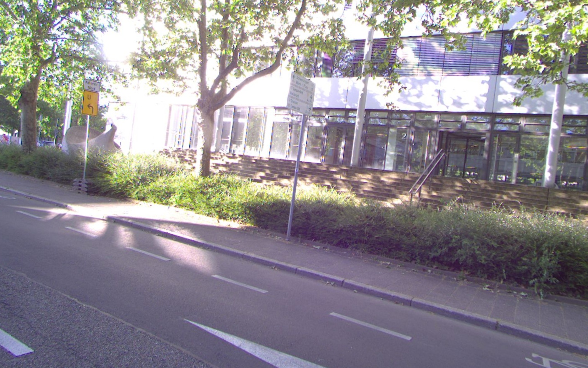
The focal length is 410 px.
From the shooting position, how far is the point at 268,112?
2686cm

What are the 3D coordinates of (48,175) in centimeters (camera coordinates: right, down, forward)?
(-897, -30, 1488)

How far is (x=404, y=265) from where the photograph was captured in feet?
26.5

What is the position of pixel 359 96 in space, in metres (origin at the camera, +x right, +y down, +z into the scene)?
(2.95, -3.76, 18.38)

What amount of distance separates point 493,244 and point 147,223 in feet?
23.9

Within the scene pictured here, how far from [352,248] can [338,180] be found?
850cm

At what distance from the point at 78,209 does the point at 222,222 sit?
3683 millimetres

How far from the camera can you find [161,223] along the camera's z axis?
9.69m

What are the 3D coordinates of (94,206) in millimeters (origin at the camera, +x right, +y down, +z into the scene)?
(-5278, 574, 10805)

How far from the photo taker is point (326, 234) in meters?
9.07

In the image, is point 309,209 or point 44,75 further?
point 44,75

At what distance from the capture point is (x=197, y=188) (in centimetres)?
1126

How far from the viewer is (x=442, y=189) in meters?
15.3

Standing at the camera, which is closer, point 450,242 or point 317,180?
point 450,242

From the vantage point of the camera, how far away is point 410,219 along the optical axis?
348 inches

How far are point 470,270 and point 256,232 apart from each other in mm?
4765

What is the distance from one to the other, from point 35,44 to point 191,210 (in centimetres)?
911

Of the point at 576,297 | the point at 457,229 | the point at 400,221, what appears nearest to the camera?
the point at 576,297

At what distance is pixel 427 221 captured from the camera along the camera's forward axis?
838 cm

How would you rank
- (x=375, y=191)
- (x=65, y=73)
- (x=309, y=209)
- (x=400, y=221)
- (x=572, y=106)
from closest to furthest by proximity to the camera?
(x=400, y=221)
(x=309, y=209)
(x=375, y=191)
(x=572, y=106)
(x=65, y=73)

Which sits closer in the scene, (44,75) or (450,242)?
(450,242)

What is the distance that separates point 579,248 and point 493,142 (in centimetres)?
1362

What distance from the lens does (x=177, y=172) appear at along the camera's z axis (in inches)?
524
